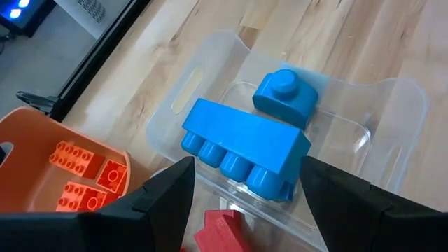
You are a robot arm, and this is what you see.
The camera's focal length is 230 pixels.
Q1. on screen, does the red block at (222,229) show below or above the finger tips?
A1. The red block at (222,229) appears below the finger tips in the camera image.

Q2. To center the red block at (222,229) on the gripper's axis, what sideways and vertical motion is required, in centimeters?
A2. Move the gripper 1.3 centimeters left and 8.1 centimeters down.

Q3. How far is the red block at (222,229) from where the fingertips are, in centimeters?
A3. It measures 9.2 centimeters.

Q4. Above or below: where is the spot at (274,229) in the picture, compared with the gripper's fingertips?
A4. In the picture, the spot at (274,229) is below the gripper's fingertips.

